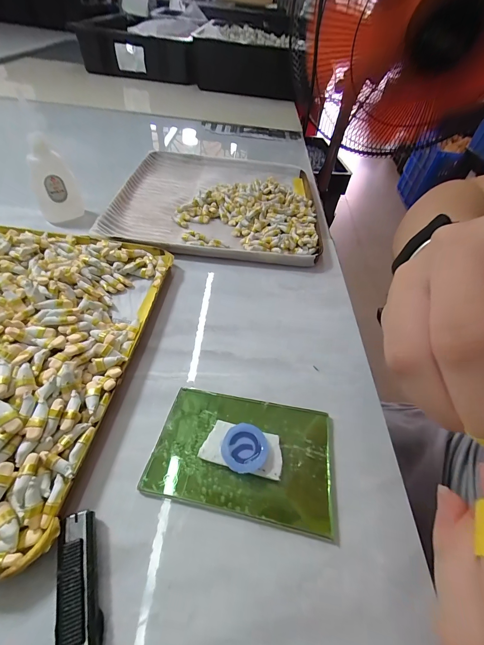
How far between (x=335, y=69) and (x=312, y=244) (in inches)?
23.72

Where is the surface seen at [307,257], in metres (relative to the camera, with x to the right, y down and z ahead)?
(0.067, -0.066, 0.296)

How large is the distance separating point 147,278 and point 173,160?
26.4cm

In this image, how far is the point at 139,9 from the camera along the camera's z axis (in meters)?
0.881

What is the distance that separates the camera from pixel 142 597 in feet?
0.436

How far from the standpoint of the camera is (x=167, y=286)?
0.899 feet

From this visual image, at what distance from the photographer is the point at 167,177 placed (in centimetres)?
41.0

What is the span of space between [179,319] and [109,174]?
2.242 ft

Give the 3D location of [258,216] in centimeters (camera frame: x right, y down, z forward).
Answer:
(1.9, -12.3, 33.7)

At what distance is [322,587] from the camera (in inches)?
5.54

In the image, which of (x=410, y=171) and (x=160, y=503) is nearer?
(x=160, y=503)

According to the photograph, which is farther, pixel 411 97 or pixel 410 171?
pixel 410 171

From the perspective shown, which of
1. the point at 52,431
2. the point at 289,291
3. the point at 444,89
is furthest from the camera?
the point at 444,89

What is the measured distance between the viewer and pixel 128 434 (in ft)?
0.589

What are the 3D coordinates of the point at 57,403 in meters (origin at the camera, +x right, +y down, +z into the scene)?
(-0.104, 0.046, 0.164)

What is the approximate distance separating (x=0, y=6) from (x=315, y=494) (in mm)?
1724

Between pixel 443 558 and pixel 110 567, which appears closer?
pixel 443 558

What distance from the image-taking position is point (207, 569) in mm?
140

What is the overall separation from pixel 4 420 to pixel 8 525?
0.160 ft

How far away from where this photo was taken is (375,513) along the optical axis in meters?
0.164

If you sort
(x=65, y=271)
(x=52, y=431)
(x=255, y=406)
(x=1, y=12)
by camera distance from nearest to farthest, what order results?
(x=52, y=431), (x=255, y=406), (x=65, y=271), (x=1, y=12)

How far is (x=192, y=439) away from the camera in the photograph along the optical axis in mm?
176

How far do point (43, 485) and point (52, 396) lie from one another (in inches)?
1.84
